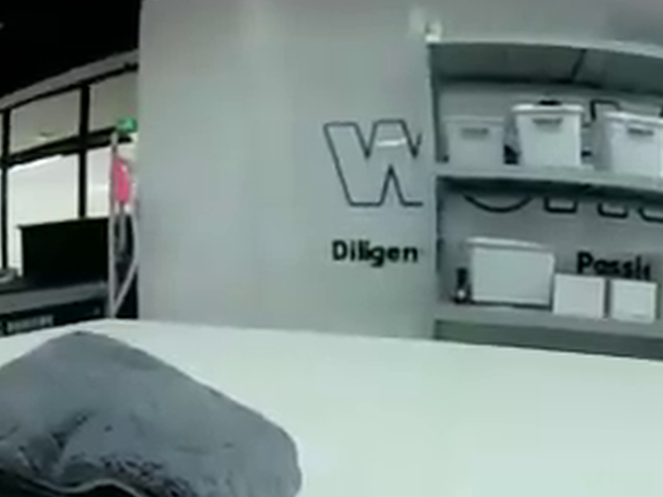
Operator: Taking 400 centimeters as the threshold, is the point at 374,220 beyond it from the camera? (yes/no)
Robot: no
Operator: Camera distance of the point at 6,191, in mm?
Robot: 4081 millimeters
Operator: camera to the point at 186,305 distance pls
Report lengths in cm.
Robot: 286.1 centimeters
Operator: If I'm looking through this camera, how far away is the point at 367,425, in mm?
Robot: 471 millimeters
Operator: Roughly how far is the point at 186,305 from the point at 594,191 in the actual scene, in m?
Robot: 2.348 meters
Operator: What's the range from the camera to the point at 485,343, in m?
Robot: 2.457 meters
